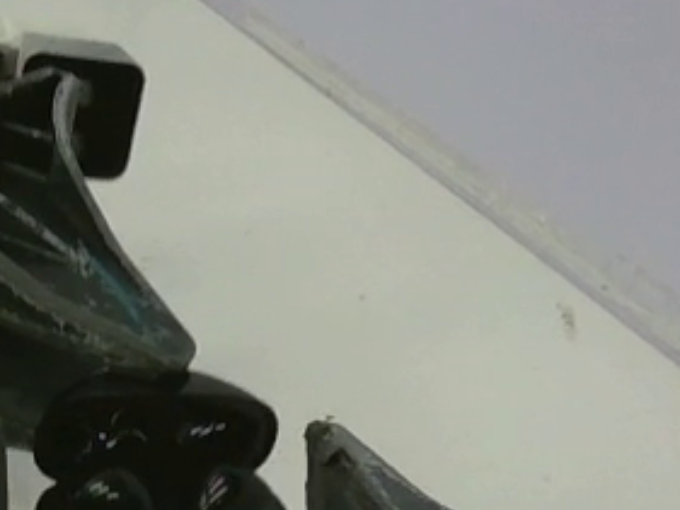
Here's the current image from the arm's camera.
**How far is the surface at 487,54 from me, looking through this camera?**
0.606 m

**Checking: how far is the surface at 131,373 from the surface at 73,218?**
0.050 m

**Say whether the surface at 73,218 sits closer to the lens than the surface at 627,419 does.**
Yep

**What depth does the camera see the surface at 395,262 at?**
0.539 m

**Need depth of the surface at 284,141 from the camera.**
0.617 m

**From where the camera stands, is the surface at 131,373 or the surface at 371,269 closer?**
The surface at 131,373

